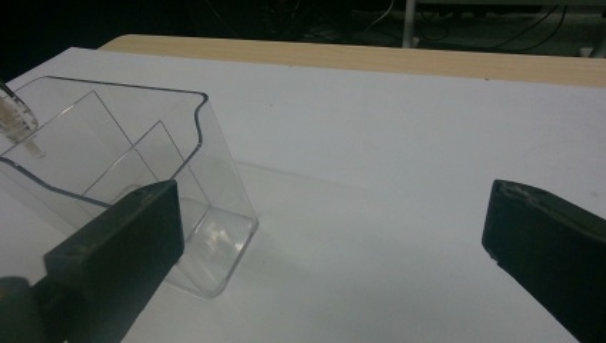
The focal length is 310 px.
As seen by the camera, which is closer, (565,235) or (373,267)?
(565,235)

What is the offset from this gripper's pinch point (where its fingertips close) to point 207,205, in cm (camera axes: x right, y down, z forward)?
(-5.6, 0.8, 4.2)

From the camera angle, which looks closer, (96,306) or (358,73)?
(96,306)

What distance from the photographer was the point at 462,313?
156 millimetres

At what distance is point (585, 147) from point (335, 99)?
19.2 cm

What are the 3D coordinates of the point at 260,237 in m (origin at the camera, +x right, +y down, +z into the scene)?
(-0.027, 0.043, 0.203)

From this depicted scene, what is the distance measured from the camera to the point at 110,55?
45.7 cm

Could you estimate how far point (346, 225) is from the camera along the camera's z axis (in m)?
0.201

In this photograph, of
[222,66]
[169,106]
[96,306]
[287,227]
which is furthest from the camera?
[222,66]

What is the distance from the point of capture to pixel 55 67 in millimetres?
452

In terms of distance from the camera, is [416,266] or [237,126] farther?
[237,126]

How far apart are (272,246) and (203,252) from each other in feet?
0.162

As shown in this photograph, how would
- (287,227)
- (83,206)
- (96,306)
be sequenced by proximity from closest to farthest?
1. (96,306)
2. (83,206)
3. (287,227)

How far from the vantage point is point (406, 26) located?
1.395 metres

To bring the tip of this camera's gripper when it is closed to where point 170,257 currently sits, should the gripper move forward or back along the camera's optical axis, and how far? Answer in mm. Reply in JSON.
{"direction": "back", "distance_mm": 35}

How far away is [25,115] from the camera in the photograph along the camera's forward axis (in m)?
0.180

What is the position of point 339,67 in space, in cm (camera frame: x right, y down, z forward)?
(4.5, -12.4, 36.9)

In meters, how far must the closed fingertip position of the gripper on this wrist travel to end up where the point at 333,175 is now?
0.120

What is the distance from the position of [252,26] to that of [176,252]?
5.081 feet

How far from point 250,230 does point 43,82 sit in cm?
15.3

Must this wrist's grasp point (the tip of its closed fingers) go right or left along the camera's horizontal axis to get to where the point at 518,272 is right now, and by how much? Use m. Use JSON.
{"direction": "right", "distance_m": 0.043}

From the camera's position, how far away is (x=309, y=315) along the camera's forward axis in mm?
166

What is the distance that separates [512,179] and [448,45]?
60.01 inches

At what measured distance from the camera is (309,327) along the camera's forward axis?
0.529 feet

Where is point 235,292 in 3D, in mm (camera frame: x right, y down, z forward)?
(-39, 70, 180)

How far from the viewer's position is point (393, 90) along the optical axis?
0.291 m

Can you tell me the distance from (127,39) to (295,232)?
20.67 inches
